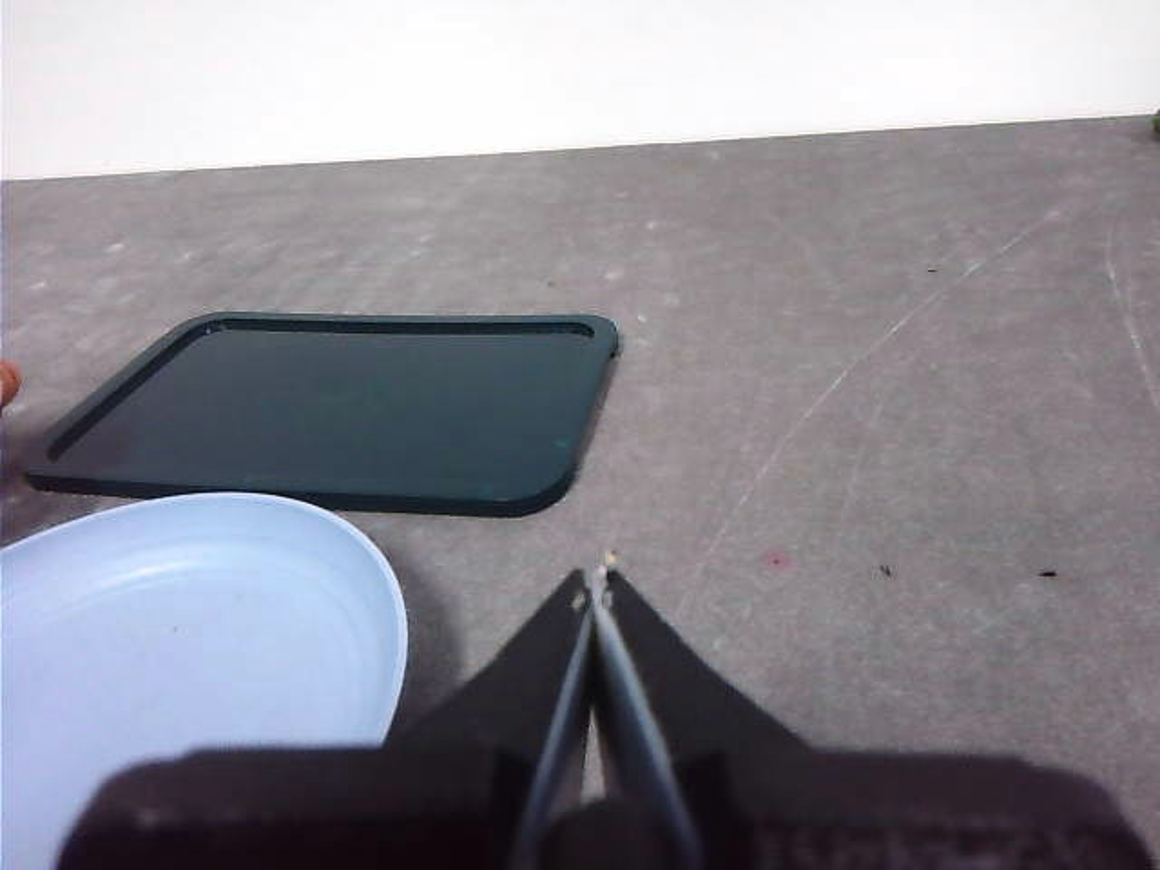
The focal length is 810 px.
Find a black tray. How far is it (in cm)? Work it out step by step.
Pixel: (428, 415)
Opposite edges: (71, 412), (592, 415)
Span in the image = √((592 − 71)² + (415 − 412)²) = 521 px
Physical span ≈ 26.6 cm
Distance from the camera = focal length × physical span / span in the image = 810 × 26.6 / 521 = 41.4 cm
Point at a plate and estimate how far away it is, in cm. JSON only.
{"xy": [207, 620], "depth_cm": 30.1}
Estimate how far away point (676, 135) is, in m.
0.724
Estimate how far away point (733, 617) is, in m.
0.277
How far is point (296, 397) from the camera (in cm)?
41.4
